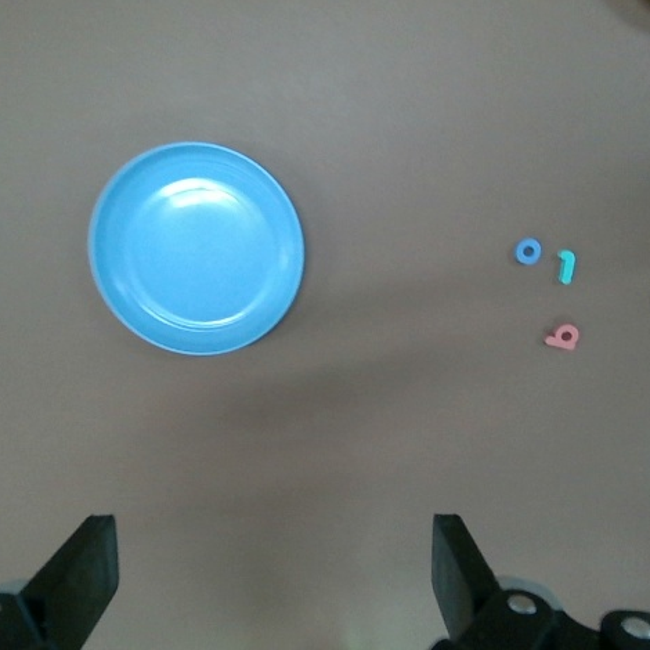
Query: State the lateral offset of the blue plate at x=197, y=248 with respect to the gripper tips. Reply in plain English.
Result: 99 millimetres left, roughly.
